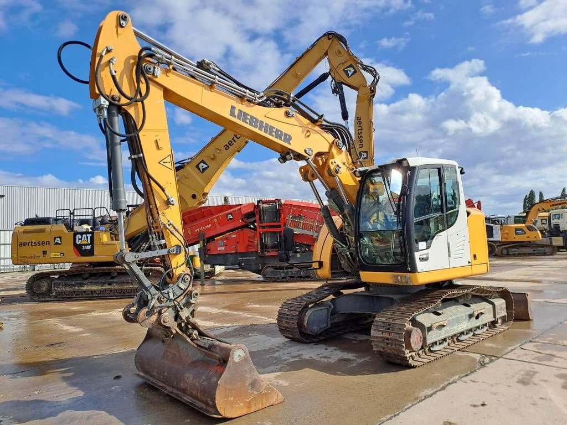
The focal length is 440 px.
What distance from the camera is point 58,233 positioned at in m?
12.8

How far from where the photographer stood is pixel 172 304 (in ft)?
14.1

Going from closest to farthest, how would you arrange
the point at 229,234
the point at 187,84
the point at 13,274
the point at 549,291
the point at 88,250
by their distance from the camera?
1. the point at 187,84
2. the point at 549,291
3. the point at 88,250
4. the point at 229,234
5. the point at 13,274

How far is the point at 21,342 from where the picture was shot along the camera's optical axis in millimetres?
7523

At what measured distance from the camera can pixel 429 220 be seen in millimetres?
5723

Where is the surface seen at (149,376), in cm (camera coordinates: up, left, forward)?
(-180, 147, 485)

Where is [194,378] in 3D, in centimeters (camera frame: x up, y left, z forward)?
(-158, 85, 418)

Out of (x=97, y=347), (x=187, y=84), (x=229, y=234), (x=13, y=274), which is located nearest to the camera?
(x=187, y=84)

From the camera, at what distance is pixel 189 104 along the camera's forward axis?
5.07 meters

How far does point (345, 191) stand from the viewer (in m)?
6.49

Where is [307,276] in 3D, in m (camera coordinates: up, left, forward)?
(-2.23, -0.81, 15.24)

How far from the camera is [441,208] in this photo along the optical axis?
5844mm

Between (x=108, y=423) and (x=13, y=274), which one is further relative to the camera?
(x=13, y=274)

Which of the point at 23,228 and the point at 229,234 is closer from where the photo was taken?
the point at 23,228

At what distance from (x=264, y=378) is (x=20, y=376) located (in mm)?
3172

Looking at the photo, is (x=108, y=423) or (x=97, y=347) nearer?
(x=108, y=423)

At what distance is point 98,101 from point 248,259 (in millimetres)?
11280

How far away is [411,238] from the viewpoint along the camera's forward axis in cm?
545

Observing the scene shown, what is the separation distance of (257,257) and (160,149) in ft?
35.4

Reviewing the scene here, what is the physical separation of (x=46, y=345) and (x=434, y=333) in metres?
6.03

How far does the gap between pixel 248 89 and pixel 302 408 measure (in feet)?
12.2

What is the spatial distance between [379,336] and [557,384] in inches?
70.7

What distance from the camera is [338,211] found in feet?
21.7
